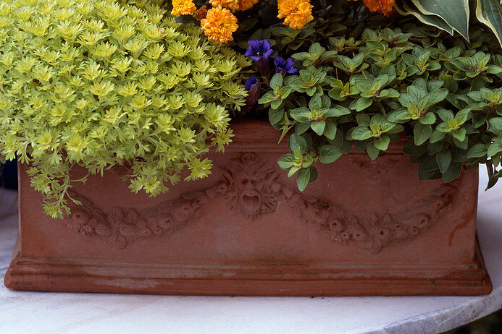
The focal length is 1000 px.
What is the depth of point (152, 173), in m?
0.801
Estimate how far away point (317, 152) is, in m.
0.814
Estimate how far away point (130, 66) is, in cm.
81.2
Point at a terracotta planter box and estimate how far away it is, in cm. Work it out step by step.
Location: (260, 231)
Opposite edges: (17, 243), (471, 223)
Apparent size = sqrt((471 - 17)**2 + (243 - 223)**2) = 454 px
Physical size ~ 38.8 cm
Distance = focal length * physical size / apparent size = 1000 * 38.8 / 454 = 85.5 cm
